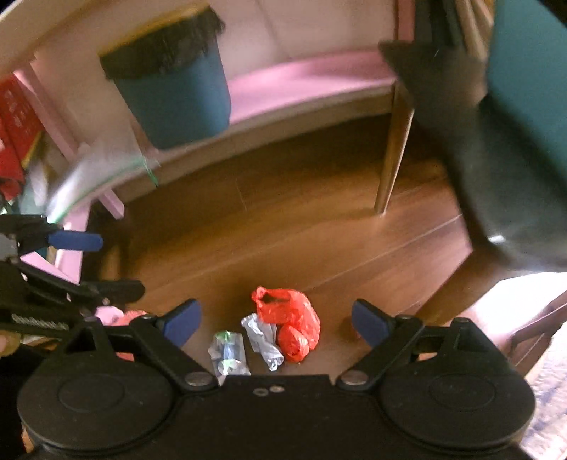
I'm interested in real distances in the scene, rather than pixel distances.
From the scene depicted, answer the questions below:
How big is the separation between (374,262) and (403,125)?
12.23 inches

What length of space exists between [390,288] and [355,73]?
583mm

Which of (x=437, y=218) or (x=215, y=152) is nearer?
(x=437, y=218)

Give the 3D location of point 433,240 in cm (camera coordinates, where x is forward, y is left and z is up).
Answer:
(57.9, -37.7, 0.1)

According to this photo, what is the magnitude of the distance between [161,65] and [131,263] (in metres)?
0.581

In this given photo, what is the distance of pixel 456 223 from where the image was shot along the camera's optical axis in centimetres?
58.7

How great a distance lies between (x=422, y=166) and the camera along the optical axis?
69.1 cm

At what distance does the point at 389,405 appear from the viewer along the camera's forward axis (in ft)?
0.148

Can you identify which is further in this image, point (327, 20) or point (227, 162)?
point (227, 162)

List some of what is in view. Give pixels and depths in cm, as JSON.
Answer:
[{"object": "wood floor", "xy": [283, 230], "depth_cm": 66.7}]

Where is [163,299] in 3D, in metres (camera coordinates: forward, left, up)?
(0.624, 0.309, -0.153)

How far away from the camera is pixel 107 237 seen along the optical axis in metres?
0.783

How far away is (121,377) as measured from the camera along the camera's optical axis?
0.164 ft

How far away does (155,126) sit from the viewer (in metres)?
0.482

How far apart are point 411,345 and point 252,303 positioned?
0.534 m

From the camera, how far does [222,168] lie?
0.828m

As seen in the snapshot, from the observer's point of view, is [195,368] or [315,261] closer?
[195,368]

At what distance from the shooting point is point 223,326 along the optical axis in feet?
1.853
